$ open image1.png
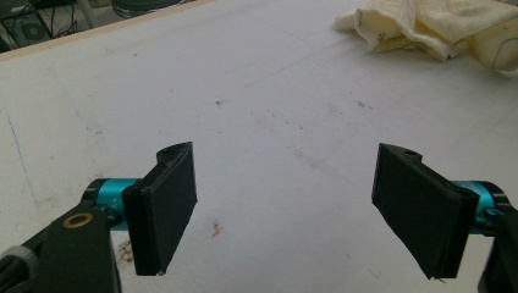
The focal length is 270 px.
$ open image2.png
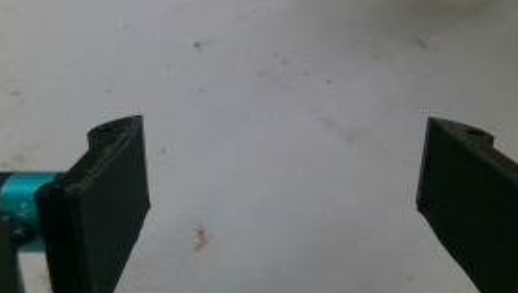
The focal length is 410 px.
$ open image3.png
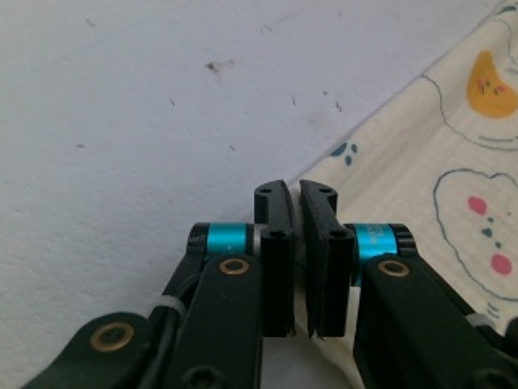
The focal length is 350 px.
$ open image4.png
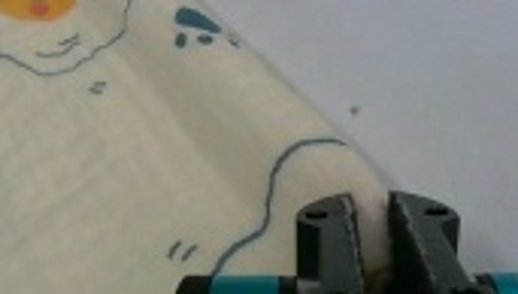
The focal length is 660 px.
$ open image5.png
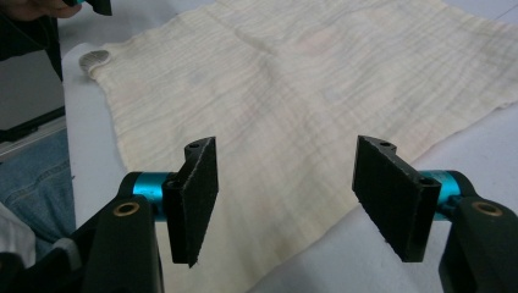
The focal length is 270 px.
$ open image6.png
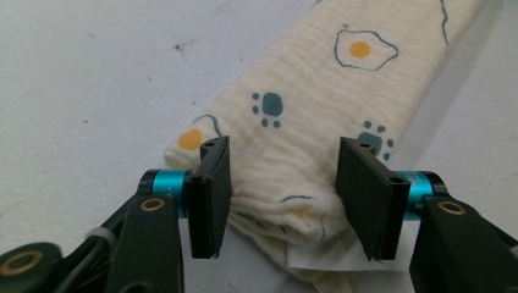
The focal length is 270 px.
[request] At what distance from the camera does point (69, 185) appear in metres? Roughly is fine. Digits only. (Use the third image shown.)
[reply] 0.12
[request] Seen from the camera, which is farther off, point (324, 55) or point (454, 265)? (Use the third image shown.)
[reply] point (324, 55)
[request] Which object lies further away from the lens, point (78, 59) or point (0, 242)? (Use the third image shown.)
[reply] point (78, 59)
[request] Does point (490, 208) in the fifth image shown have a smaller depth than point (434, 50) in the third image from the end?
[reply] Yes.
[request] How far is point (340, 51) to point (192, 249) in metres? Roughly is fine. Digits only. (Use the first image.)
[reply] 0.30
